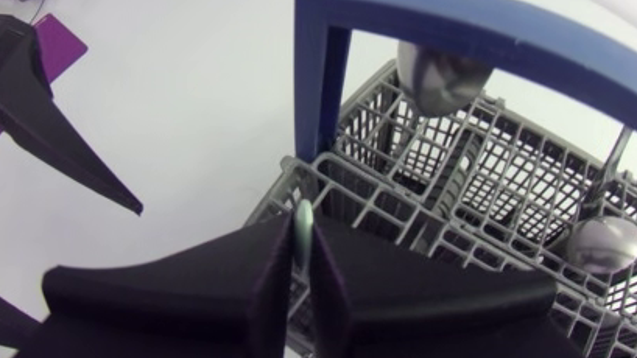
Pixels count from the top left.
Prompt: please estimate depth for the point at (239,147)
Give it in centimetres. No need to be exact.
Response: 31 centimetres

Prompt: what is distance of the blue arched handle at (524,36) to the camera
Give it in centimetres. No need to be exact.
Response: 5 centimetres

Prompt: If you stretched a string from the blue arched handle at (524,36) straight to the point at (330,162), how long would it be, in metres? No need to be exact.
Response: 0.10 metres

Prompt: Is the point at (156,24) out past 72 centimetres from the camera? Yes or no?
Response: No

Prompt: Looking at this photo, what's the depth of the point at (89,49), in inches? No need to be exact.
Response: 16 inches

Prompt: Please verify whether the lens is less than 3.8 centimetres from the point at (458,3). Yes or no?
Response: No

